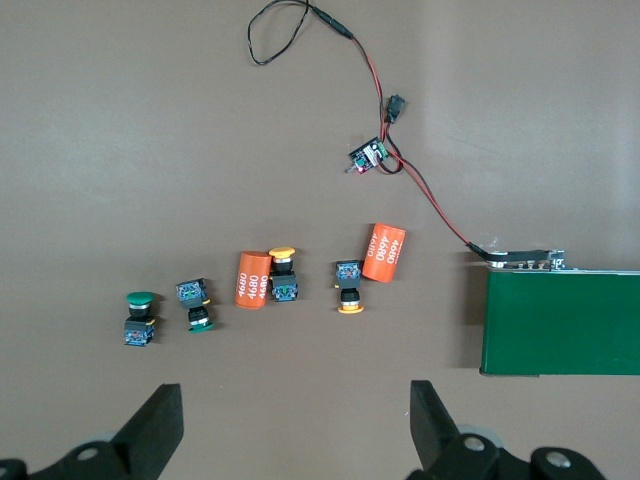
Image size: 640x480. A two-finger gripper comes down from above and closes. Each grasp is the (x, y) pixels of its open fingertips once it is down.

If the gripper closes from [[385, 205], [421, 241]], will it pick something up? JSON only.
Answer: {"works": false, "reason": "slips"}

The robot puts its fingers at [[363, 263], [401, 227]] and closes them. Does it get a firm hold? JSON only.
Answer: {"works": false, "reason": "finger_hits_object"}

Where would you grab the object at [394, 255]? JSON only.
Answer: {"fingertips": [[360, 245], [401, 256]]}

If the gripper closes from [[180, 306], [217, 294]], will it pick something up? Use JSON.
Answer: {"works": true}

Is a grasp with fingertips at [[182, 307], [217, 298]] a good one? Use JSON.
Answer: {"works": true}

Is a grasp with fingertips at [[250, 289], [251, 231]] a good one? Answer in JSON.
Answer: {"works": false, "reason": "finger_hits_object"}

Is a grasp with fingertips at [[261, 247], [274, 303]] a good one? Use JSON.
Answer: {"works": true}

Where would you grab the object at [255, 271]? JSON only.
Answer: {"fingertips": [[264, 247], [267, 305]]}

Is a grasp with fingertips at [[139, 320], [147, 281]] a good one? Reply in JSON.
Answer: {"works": false, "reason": "finger_hits_object"}

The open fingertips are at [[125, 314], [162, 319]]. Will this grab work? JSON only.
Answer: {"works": true}

